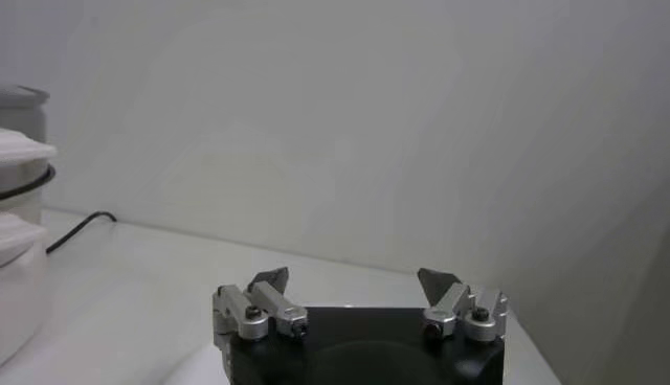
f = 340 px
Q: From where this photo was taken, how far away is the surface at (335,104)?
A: Approx. 52.1 centimetres.
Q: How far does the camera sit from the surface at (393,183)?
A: Approx. 53.6 centimetres.
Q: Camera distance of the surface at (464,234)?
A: Approx. 54.2 centimetres.
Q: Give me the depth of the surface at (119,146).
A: Approx. 58.1 centimetres.
